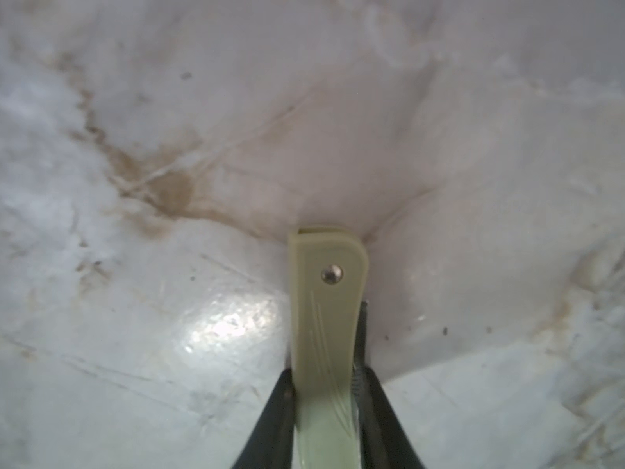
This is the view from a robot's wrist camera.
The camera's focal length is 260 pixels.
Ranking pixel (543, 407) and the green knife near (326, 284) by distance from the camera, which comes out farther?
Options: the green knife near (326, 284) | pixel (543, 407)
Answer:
pixel (543, 407)
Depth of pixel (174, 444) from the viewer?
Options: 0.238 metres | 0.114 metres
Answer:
0.114 metres
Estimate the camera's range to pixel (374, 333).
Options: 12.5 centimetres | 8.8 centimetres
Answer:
8.8 centimetres
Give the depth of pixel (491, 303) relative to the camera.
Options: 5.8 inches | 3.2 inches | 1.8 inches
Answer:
3.2 inches
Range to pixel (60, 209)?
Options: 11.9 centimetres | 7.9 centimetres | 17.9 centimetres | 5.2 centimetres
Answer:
7.9 centimetres
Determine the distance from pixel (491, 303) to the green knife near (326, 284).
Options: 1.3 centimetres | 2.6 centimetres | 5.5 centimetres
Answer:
5.5 centimetres
